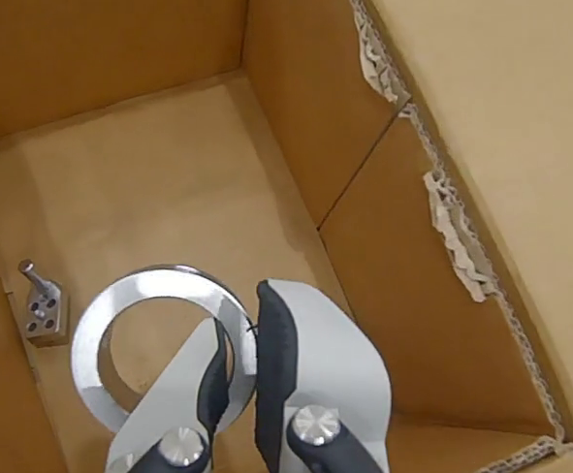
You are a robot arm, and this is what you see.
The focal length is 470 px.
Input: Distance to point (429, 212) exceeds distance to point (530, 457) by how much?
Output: 0.040 m
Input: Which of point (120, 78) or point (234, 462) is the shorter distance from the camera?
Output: point (234, 462)
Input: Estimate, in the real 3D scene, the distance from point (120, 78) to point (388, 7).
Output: 0.197 m
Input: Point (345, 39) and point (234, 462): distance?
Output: 0.247 m
